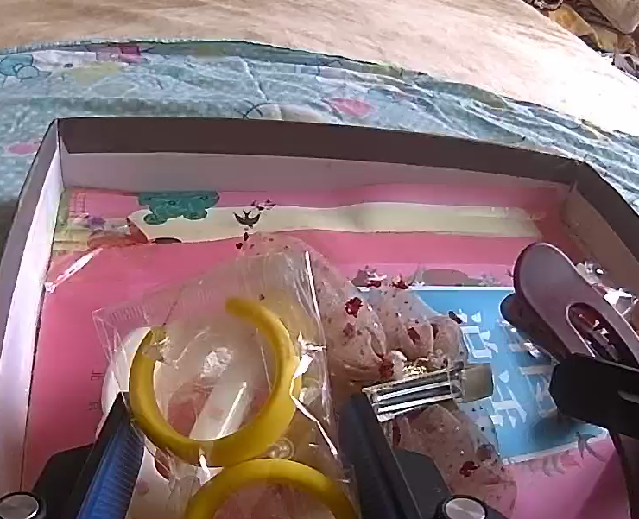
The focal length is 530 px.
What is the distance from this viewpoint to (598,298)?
0.538ft

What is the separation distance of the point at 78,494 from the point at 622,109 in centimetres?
71.3

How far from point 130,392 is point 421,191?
0.21m

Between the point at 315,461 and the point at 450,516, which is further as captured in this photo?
the point at 315,461

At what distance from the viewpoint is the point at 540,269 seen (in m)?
0.17

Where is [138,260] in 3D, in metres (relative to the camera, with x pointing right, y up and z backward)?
(-0.071, 0.000, -0.203)

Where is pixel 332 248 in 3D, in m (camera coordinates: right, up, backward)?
(0.006, 0.005, -0.234)

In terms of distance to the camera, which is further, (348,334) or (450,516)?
(348,334)

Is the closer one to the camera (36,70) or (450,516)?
(450,516)

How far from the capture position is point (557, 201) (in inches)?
12.11

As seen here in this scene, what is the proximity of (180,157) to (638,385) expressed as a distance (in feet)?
0.67

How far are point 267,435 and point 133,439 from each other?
0.093ft

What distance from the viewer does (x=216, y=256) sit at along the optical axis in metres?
0.21

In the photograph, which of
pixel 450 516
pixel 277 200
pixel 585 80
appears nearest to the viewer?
pixel 450 516

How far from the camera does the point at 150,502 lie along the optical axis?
0.382 ft

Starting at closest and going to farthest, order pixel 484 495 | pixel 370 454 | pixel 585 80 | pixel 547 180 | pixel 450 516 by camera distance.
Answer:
pixel 450 516, pixel 370 454, pixel 484 495, pixel 547 180, pixel 585 80

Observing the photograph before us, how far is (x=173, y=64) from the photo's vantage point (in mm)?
358

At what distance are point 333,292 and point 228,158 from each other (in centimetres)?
11.7

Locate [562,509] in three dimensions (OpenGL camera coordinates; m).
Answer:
(0.089, -0.085, -0.158)

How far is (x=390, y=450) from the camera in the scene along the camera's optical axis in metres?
0.10

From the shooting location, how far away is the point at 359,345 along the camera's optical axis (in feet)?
0.47

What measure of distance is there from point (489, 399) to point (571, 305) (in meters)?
0.05

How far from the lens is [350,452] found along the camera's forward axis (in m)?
0.10
